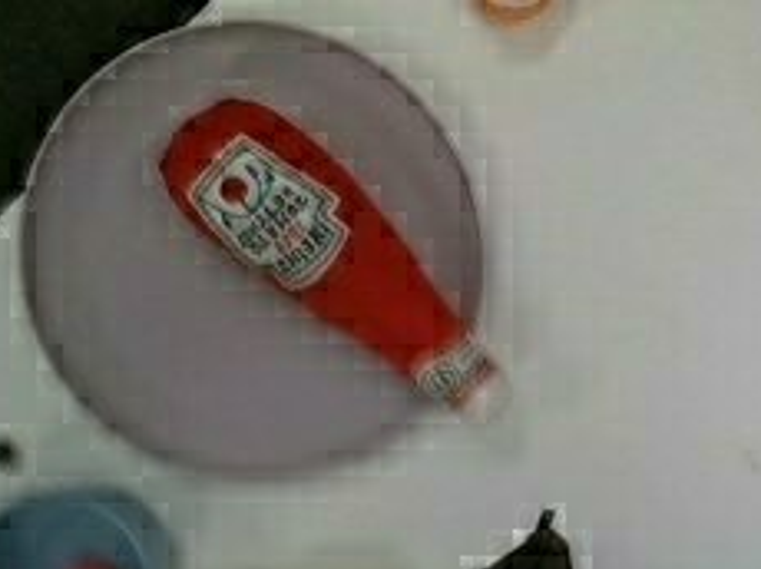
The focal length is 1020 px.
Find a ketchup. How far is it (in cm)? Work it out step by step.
Pixel: (339, 249)
Edges: (186, 127), (504, 385)
Size in the image = sqrt((504 - 186)^2 + (385 - 127)^2) = 409 px
Actual size ≈ 21.8 cm
Depth = focal length * actual size / size in the image = 1020 * 21.8 / 409 = 54.4 cm
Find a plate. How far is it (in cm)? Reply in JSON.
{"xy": [130, 362], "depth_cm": 56.2}
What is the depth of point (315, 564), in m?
0.58
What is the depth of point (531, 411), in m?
0.58
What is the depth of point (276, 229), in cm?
53.0
